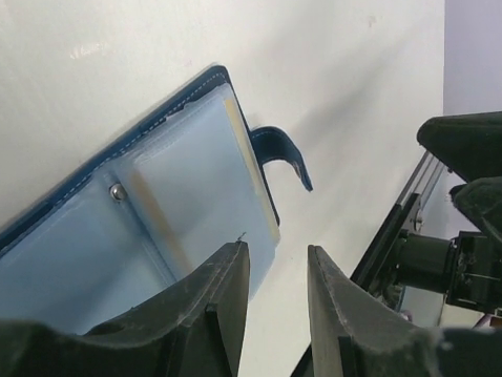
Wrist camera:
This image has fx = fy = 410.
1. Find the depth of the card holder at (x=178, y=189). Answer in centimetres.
16 cm
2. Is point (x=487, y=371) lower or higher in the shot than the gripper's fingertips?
lower
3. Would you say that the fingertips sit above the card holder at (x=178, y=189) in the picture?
no
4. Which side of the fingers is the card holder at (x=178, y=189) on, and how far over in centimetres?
4 cm left
